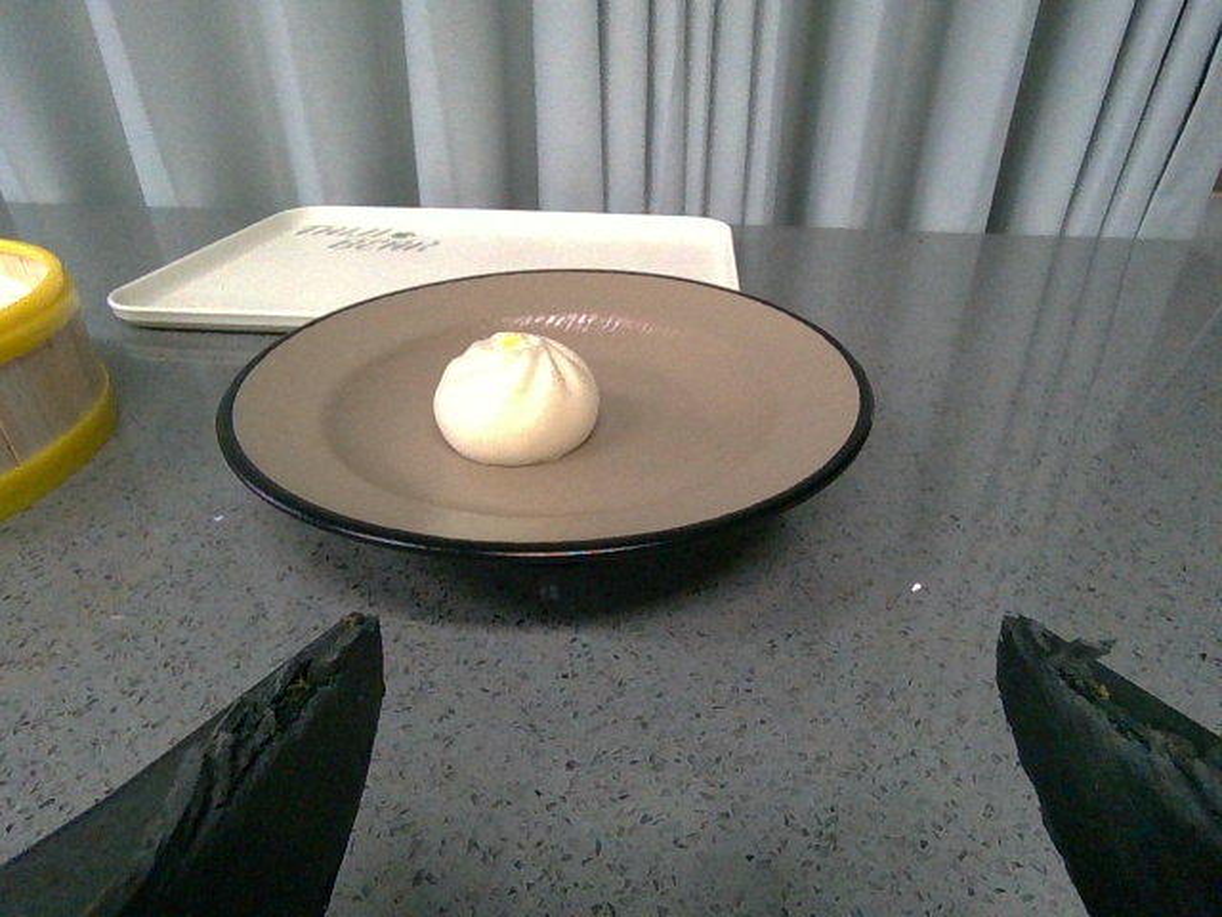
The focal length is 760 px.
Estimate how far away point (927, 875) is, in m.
0.164
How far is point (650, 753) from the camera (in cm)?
19.1
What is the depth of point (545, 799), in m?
0.179
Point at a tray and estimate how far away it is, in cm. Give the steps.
Position in the image: (308, 262)
Edge pixels: (128, 283), (728, 229)
Size in pixels = sqrt((728 - 128)^2 + (283 - 229)^2) = 602 px
Physical size ≈ 42.5 cm
Distance = focal length * physical size / size in pixels = 760 * 42.5 / 602 = 53.7 cm
